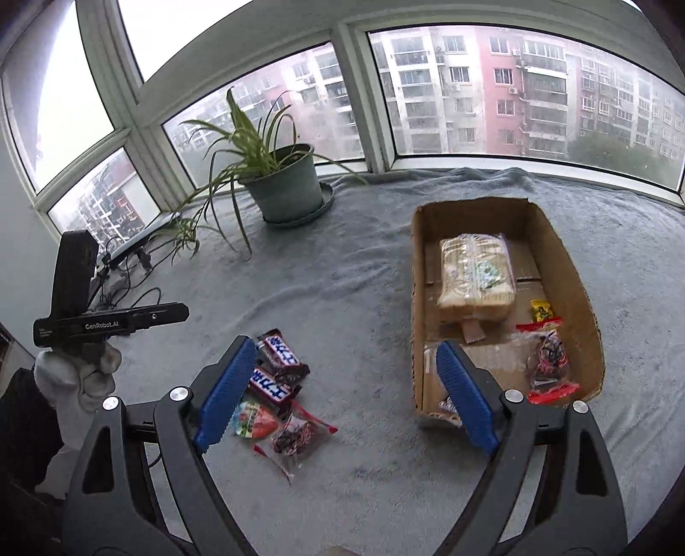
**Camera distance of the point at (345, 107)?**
47.8 cm

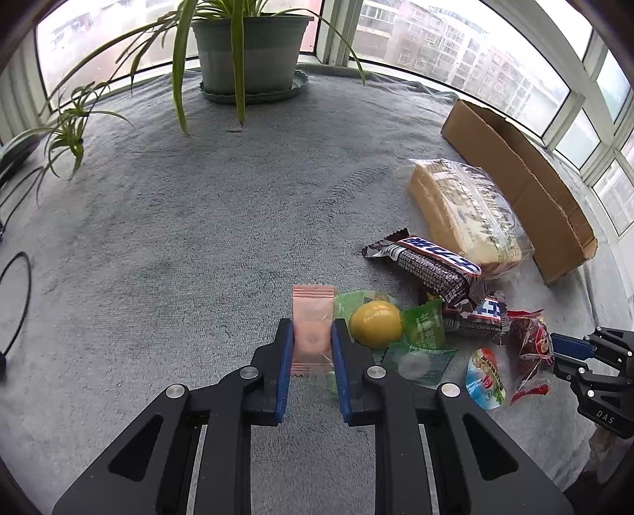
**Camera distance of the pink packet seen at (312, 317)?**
12.2 cm

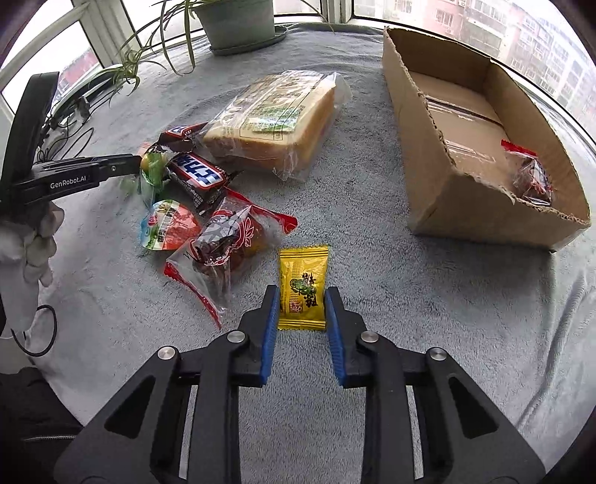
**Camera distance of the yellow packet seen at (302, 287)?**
12.0 cm

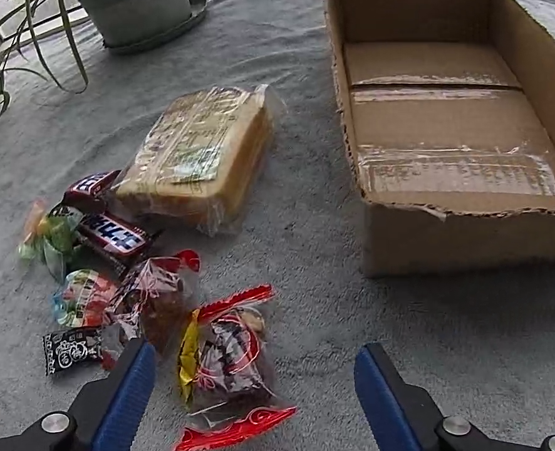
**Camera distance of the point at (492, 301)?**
18.0 cm

